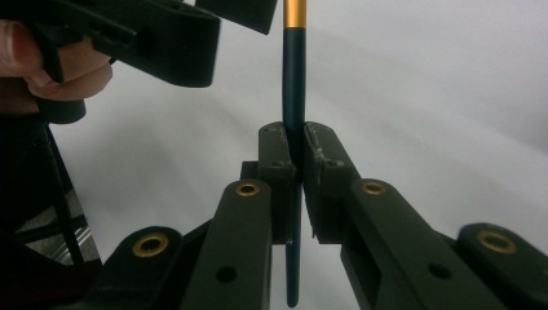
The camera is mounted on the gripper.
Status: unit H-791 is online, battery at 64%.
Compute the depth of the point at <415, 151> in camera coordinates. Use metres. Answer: Around 0.179 m.
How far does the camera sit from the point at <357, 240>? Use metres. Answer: Around 0.074 m.
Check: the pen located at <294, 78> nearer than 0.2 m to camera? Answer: Yes.
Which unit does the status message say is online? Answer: The status message says unit H-791 is online.
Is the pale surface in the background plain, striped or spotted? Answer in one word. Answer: Plain
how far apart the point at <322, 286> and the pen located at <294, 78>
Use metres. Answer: Around 0.127 m.
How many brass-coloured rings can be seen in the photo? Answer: Four rings
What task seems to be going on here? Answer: A gripper is holding a thin dark stick with a gold-coloured section between its jaws.
